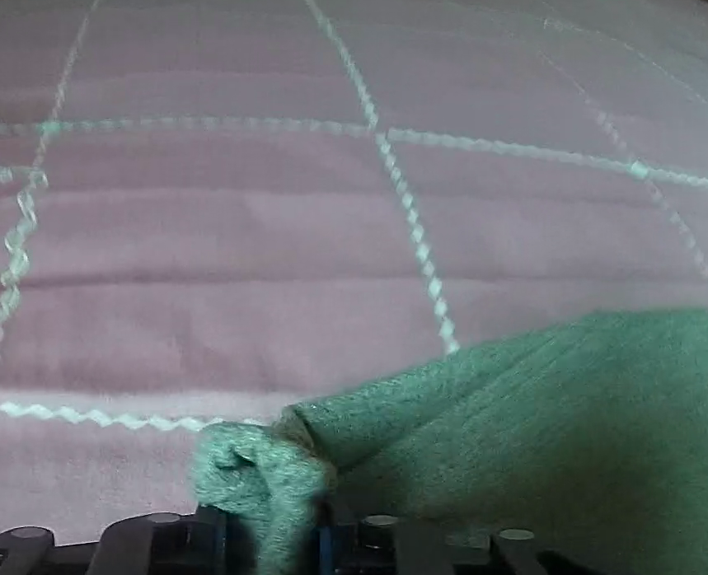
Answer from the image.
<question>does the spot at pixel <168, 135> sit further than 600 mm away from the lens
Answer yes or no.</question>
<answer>No</answer>
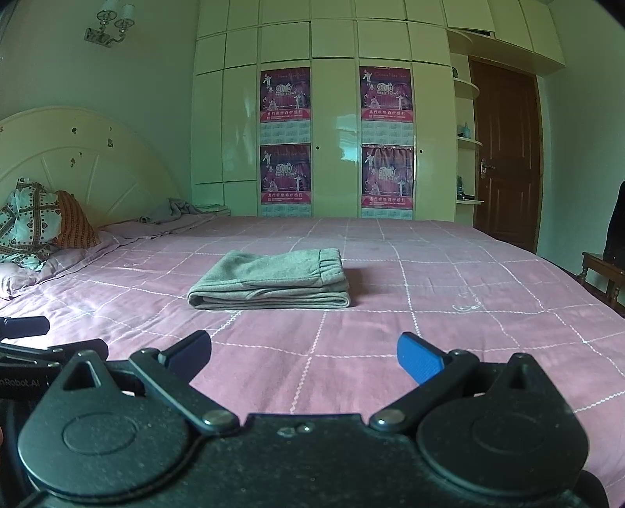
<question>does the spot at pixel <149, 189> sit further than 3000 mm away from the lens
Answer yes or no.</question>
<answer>No</answer>
